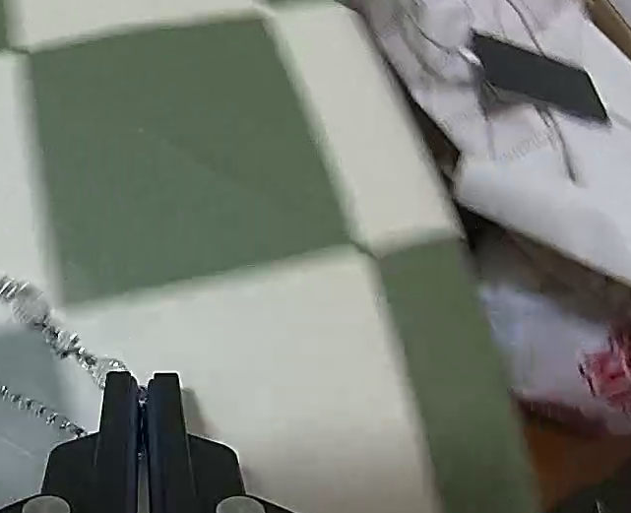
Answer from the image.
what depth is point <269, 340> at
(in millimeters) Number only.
140
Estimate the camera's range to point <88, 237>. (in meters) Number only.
0.137
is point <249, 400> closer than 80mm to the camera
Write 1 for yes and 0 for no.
0
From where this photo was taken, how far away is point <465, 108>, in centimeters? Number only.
55.1
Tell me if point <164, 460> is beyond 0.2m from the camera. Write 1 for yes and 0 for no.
0
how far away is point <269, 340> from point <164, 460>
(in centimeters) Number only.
5.3
